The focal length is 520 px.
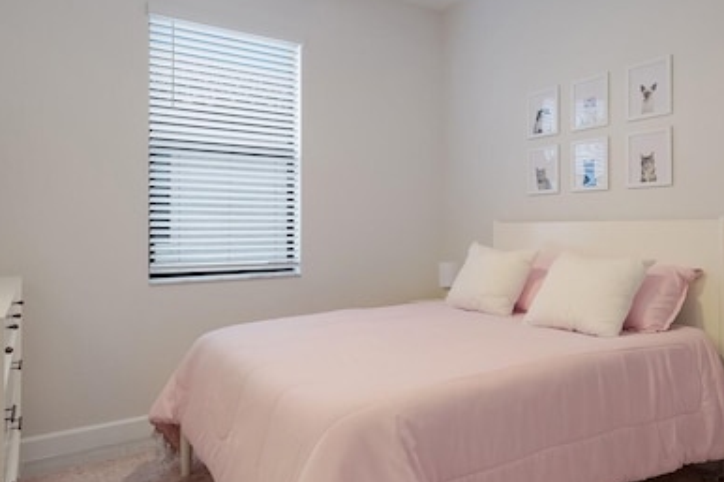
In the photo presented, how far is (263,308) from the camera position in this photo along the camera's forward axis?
10.8 feet

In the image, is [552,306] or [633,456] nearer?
[633,456]

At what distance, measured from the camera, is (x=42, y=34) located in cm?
268

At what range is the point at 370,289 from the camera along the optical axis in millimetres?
3693

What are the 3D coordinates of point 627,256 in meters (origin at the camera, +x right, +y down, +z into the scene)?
(1.38, 0.08, 2.61)

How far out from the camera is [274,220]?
3382 millimetres

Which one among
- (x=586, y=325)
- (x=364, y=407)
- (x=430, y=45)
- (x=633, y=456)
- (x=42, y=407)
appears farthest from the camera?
(x=430, y=45)

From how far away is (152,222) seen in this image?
3.01m

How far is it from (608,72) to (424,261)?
1.82 metres

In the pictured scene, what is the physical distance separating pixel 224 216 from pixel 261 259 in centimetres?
36

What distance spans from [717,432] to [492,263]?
4.14 ft

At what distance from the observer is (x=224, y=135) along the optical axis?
3212 millimetres

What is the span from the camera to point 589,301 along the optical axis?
7.39 ft

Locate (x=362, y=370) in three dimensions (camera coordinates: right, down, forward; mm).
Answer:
(8, 416, 1683)

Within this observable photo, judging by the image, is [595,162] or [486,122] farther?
[486,122]

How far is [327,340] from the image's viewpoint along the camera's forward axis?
2.10m

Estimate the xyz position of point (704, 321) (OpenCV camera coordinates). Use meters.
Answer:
(1.59, 0.37, 2.32)

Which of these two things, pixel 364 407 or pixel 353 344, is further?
pixel 353 344

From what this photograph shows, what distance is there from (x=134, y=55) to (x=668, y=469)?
10.5ft

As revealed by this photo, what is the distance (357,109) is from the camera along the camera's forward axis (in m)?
3.61

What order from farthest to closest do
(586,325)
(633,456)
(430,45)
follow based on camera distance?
(430,45) → (586,325) → (633,456)

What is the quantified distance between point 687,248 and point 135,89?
9.74 ft

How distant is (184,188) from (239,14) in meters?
1.11
